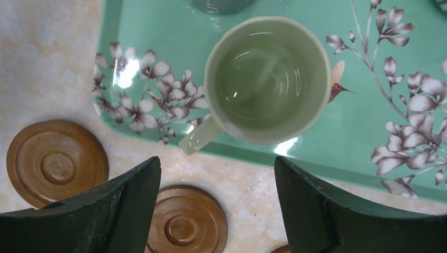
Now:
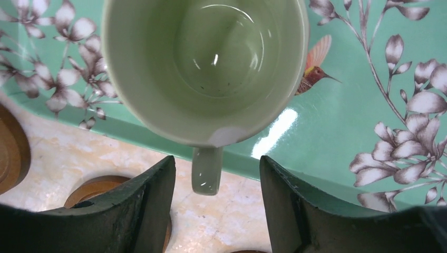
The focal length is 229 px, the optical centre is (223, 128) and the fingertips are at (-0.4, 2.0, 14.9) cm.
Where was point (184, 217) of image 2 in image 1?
[238, 217]
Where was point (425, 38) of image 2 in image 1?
[410, 58]
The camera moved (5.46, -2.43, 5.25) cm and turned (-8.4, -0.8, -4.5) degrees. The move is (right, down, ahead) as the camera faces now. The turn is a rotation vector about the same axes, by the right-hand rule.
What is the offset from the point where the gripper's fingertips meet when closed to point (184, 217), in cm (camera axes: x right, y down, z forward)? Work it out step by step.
In image 1: (238, 217)
Lens distortion: small
With the camera's turn undone = (238, 217) rotated by (8.4, 0.8, 4.5) degrees = (235, 181)
Shift in x = 235 - 184 = 51 px
Pixels from centre = 235 - 223 = 12 px
Depth = (focal length * move right - pixels from centre * move ahead) / shift = (229 * 5.46 - 12 * 5.25) / 51 = (1250.34 - 63) / 51 = 1187.34 / 51 = 23.3 cm
Right of the camera = (x - centre x) * depth / focal length = (184 - 223) * 23.3 / 229 = -4.0 cm
Down from the camera = (y - centre y) * depth / focal length = (217 - 128) * 23.3 / 229 = 9.1 cm
From the fingertips = (right, down, depth) - fingertips = (-4.0, 9.1, 23.3) - (-0.4, 2.0, 14.9) = (-3.6, 7.1, 8.4) cm
If I closed now, would that point be between the fingertips? no
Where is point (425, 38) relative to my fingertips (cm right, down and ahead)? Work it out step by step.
In image 1: (410, 58)
Lens distortion: small
With the camera's turn undone = (410, 58) rotated by (8.4, 0.8, 4.5) degrees = (432, 35)
Shift in x = 432 - 425 = 7 px, too small to triangulate
Depth by eye ~ 16.8 cm
Right of the camera ~ 15.0 cm
Down from the camera ~ -6.7 cm
From the fingertips = (right, down, depth) - fingertips = (15.0, -6.7, 16.8) - (-0.4, 2.0, 14.9) = (15.4, -8.7, 1.9) cm
If I closed now, would that point be between the fingertips? no
